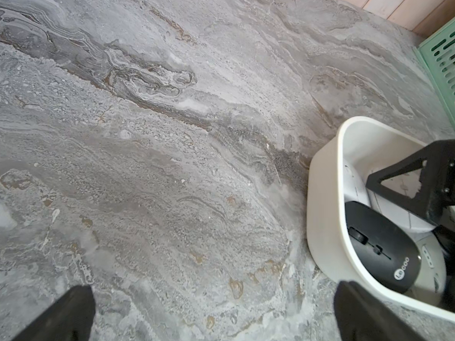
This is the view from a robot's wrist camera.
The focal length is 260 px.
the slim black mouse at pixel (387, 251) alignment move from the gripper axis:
146 millimetres right, then 83 millimetres down
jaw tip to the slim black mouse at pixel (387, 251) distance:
192 millimetres
